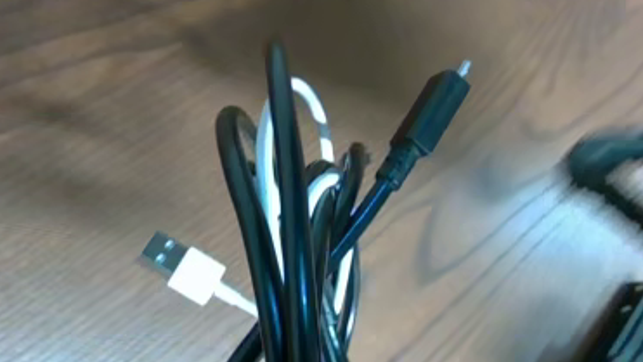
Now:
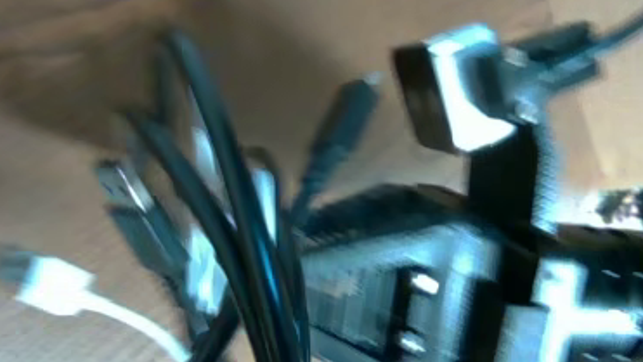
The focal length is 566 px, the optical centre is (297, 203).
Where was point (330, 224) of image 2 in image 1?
moved
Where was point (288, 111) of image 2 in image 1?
[388, 93]
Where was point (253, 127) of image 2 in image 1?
[352, 111]
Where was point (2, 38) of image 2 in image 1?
[103, 35]
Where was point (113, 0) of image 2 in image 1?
out of view
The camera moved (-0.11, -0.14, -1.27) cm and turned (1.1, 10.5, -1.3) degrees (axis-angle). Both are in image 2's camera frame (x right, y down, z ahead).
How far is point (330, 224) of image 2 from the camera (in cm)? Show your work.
Same point in image 1: it moved, so can't triangulate
Depth ≈ 19.7 cm
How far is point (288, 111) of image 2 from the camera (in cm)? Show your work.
Same point in image 1: (388, 93)
Lens distortion: small
Corrected for the turn = (388, 93) rotated by (-1.1, -10.5, 1.3) degrees = (286, 106)
Disparity in y = 106 - 111 = -5 px, too small to triangulate
Depth ≈ 41.5 cm
